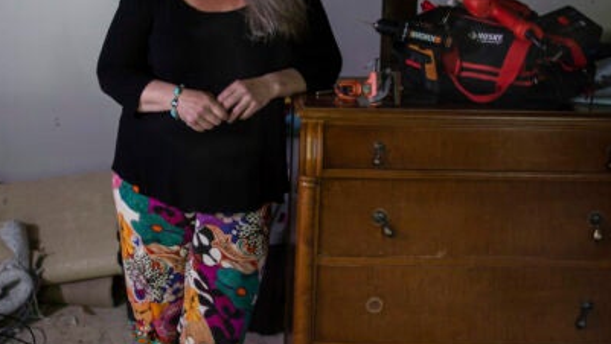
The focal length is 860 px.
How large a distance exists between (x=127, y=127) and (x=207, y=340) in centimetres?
50

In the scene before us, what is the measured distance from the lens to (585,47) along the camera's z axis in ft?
6.27

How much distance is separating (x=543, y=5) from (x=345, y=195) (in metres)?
1.95

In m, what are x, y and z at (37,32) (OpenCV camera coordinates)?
(-1.07, -0.56, 3.35)

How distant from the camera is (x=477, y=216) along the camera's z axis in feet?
6.30

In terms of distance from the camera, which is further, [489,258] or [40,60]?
[40,60]

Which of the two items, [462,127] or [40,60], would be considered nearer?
[462,127]

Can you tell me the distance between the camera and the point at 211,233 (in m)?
1.86

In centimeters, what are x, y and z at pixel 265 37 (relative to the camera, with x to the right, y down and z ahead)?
(-9, -29, 185)

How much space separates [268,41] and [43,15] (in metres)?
1.80

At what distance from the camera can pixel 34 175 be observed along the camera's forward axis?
3.51 m

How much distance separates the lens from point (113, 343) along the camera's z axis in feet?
9.28

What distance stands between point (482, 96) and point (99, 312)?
1.73 m

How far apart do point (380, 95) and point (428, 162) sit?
176 mm

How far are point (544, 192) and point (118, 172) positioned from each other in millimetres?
927

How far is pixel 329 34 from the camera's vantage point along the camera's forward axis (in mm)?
1991

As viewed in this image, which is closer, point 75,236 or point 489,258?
point 489,258

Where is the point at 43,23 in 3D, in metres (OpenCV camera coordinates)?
(-1.04, -0.59, 3.34)

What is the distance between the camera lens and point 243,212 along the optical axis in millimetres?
1851

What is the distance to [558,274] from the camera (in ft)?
6.46

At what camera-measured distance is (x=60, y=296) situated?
308 cm
